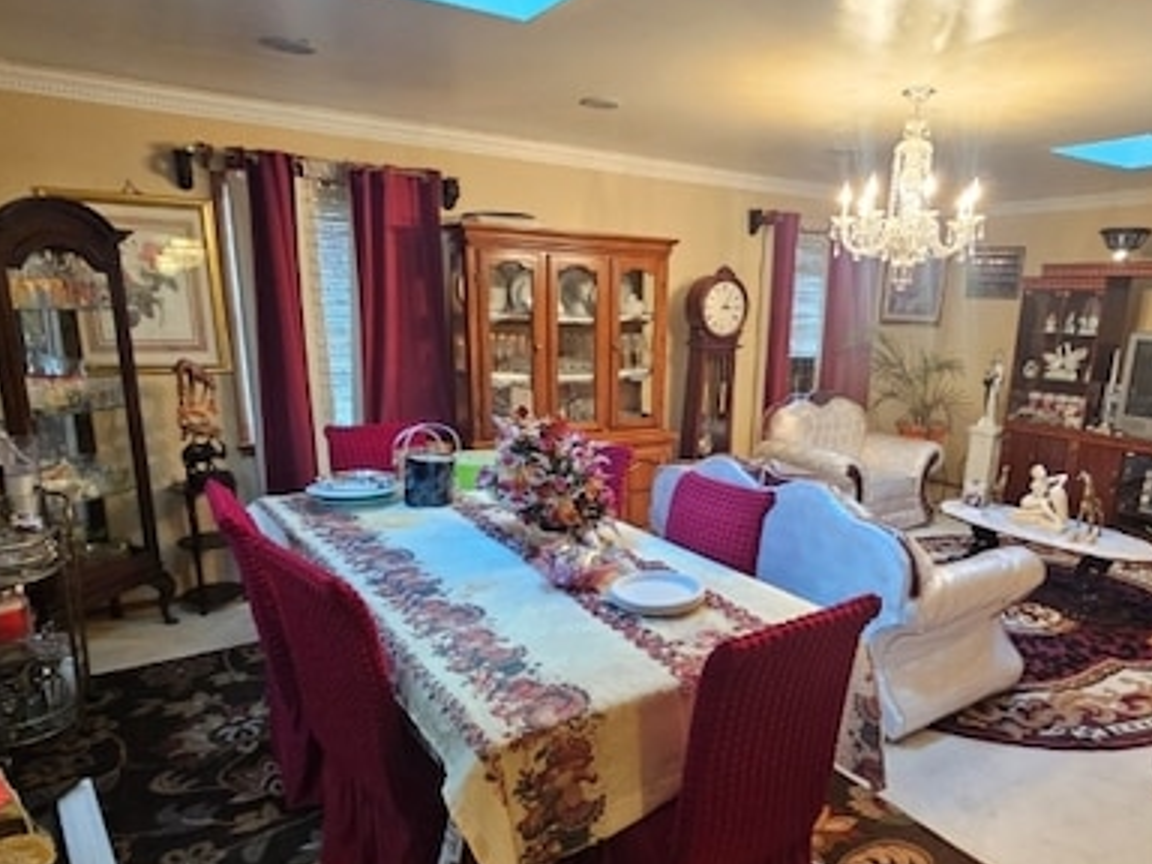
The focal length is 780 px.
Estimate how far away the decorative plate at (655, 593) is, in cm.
188.0
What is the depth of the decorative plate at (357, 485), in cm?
274.0
